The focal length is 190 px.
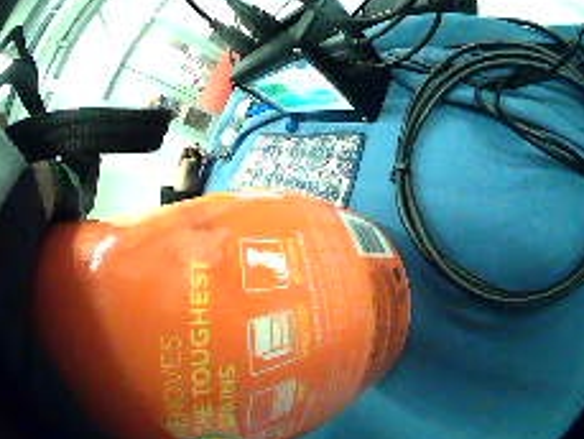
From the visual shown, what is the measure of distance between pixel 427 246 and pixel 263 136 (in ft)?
0.876

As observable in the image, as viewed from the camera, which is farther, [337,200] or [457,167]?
[337,200]

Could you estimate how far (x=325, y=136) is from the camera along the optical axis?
0.183 meters

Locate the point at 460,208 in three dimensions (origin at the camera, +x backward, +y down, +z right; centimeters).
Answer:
(-8.4, -0.4, 9.4)

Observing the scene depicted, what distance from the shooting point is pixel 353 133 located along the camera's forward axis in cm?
15.7

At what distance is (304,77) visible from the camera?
12.2 cm

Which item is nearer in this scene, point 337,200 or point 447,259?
point 447,259

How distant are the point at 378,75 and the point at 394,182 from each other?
99 mm

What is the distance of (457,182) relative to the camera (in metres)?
0.087

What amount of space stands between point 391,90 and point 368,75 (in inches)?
1.20

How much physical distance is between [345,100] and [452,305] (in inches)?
6.26

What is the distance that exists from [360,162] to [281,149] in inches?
4.72

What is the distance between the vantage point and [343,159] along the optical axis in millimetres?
160

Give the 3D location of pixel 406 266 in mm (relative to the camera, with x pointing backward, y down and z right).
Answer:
(-108, 31, 71)

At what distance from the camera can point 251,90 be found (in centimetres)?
18.0

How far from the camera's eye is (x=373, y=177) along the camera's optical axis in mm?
138

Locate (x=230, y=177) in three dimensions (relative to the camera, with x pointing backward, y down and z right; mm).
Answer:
(-338, -74, -112)

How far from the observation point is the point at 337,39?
0.077 meters

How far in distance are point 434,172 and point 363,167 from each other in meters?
0.059

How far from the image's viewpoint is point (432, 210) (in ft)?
0.318

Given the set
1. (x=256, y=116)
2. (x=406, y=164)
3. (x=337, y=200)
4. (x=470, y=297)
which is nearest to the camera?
(x=470, y=297)

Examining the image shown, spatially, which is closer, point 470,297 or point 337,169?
point 470,297

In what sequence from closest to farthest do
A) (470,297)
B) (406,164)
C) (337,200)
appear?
(470,297), (406,164), (337,200)
